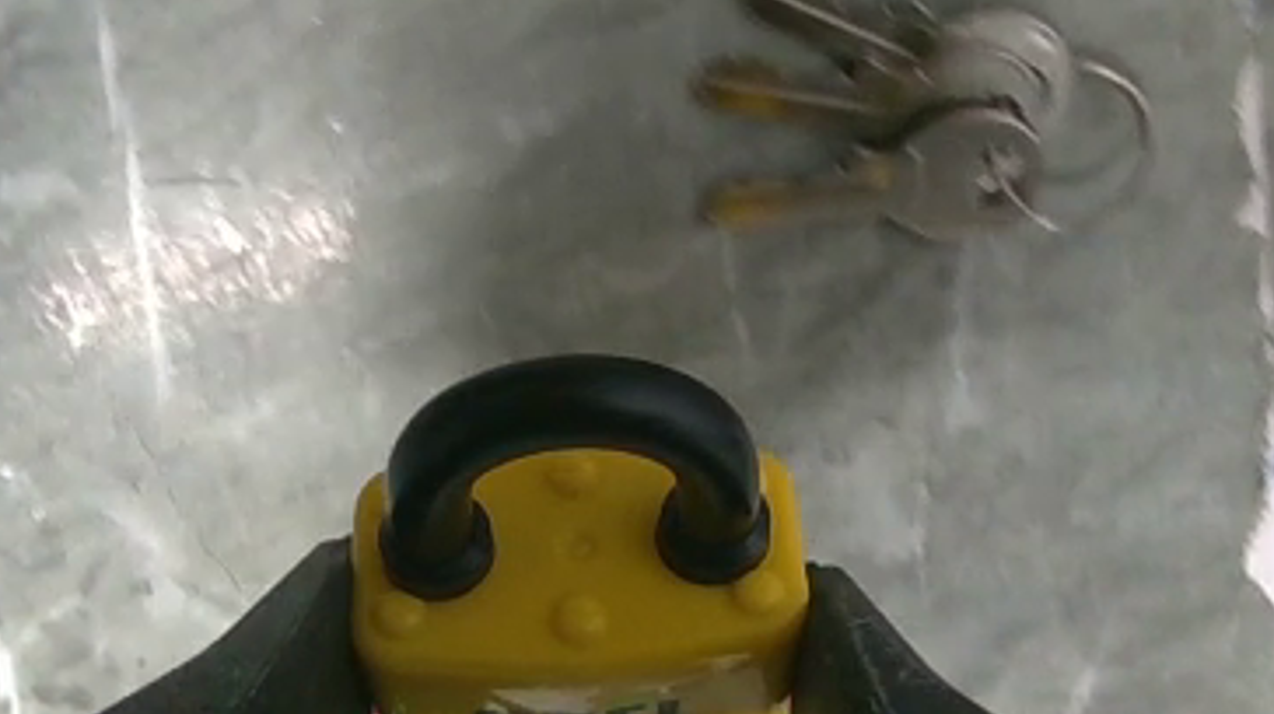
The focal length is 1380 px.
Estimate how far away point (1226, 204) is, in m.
0.173
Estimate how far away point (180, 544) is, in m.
0.190
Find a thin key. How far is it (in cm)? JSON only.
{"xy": [789, 5], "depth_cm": 15.7}
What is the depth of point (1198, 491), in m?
0.194
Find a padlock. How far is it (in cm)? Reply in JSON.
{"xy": [579, 582], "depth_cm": 12.7}
